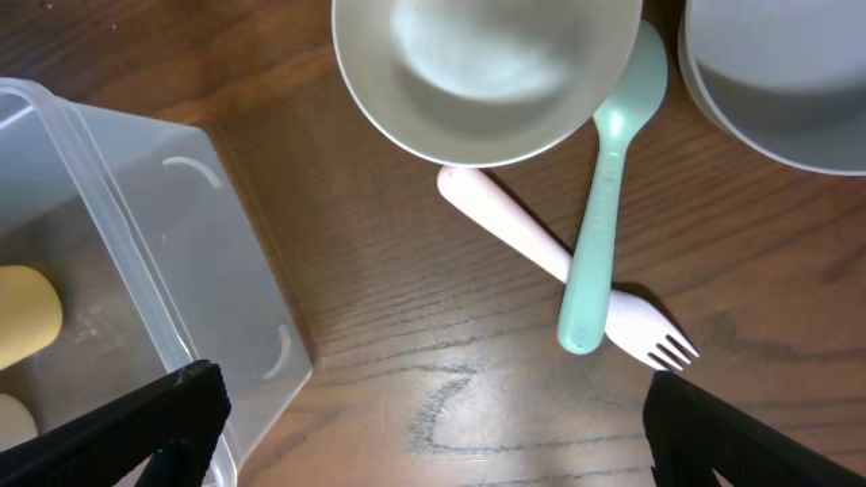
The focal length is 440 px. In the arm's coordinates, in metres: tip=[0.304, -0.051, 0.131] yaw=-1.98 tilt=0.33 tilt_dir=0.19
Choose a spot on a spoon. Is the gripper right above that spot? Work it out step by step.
Spoon: pixel (624, 114)
Where the gripper would land: (480, 266)
Offset right in the picture: about 0.064 m
Offset up in the picture: about 0.076 m
Picture right, in the arm's axes = (cos(yaw), sin(yaw)) = (cos(-1.98), sin(-1.98)) = (-0.398, -0.917)
Picture up, in the arm's axes = (-sin(yaw), cos(yaw)) = (0.917, -0.398)
Move = offset right * picture right + offset up * picture up = 0.064 * (-0.398, -0.917) + 0.076 * (0.917, -0.398) = (0.044, -0.089) m
New position = tip + move = (0.304, -0.051) + (0.044, -0.089) = (0.348, -0.140) m
Length of the move = sqrt(0.044^2 + (-0.089)^2) = 0.099 m
Lined up (within 0.02 m)? 0.099 >= 0.02, so no
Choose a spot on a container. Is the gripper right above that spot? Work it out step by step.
Container: pixel (157, 313)
Where the gripper would land: (480, 266)
Offset right in the picture: about -0.109 m
Offset up in the picture: about -0.002 m
Picture right, in the arm's axes = (cos(yaw), sin(yaw)) = (cos(-1.98), sin(-1.98)) = (-0.398, -0.917)
Picture up, in the arm's axes = (-sin(yaw), cos(yaw)) = (0.917, -0.398)
Move = offset right * picture right + offset up * picture up = -0.109 * (-0.398, -0.917) + (-0.002) * (0.917, -0.398) = (0.042, 0.101) m
New position = tip + move = (0.304, -0.051) + (0.042, 0.101) = (0.346, 0.050) m
Length of the move = sqrt(0.042^2 + 0.101^2) = 0.109 m
Lined up (within 0.02 m)? 0.109 >= 0.02, so no
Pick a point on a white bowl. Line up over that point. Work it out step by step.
White bowl: pixel (479, 76)
Where the gripper would land: (480, 266)
Offset right in the picture: about -0.003 m
Offset up in the picture: about 0.096 m
Picture right, in the arm's axes = (cos(yaw), sin(yaw)) = (cos(-1.98), sin(-1.98)) = (-0.398, -0.917)
Picture up, in the arm's axes = (-sin(yaw), cos(yaw)) = (0.917, -0.398)
Move = offset right * picture right + offset up * picture up = -0.003 * (-0.398, -0.917) + 0.096 * (0.917, -0.398) = (0.089, -0.035) m
New position = tip + move = (0.304, -0.051) + (0.089, -0.035) = (0.393, -0.086) m
Length of the move = sqrt(0.089^2 + (-0.035)^2) = 0.096 m
Already lined up (within 0.02 m)? 0.096 >= 0.02, so no
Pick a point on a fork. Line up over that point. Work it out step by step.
Fork: pixel (642, 332)
Where the gripper would land: (480, 266)
Offset right in the picture: about 0.080 m
Offset up in the picture: about -0.029 m
Picture right, in the arm's axes = (cos(yaw), sin(yaw)) = (cos(-1.98), sin(-1.98)) = (-0.398, -0.917)
Picture up, in the arm's axes = (-sin(yaw), cos(yaw)) = (0.917, -0.398)
Move = offset right * picture right + offset up * picture up = 0.080 * (-0.398, -0.917) + (-0.029) * (0.917, -0.398) = (-0.058, -0.062) m
New position = tip + move = (0.304, -0.051) + (-0.058, -0.062) = (0.246, -0.113) m
Length of the move = sqrt((-0.058)^2 + (-0.062)^2) = 0.085 m
Already lined up (within 0.02 m)? 0.085 >= 0.02, so no
